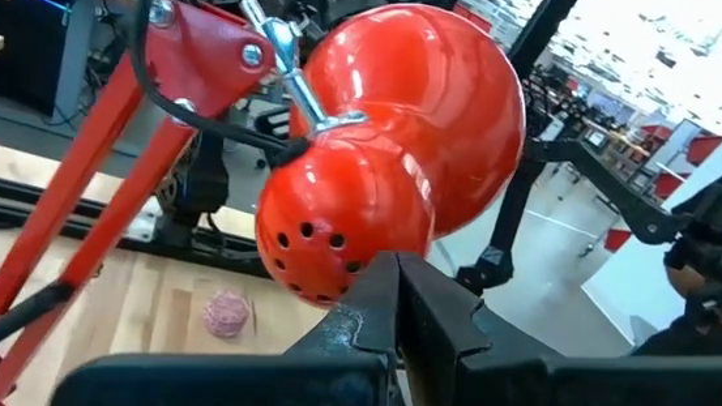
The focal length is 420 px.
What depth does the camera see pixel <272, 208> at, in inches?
About 5.9in.
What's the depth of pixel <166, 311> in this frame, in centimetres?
I'd estimate 59.6cm.
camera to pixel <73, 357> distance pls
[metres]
0.487m, roughly.
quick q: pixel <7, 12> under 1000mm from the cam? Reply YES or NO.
NO.
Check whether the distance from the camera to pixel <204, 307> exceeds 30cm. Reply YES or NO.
YES.
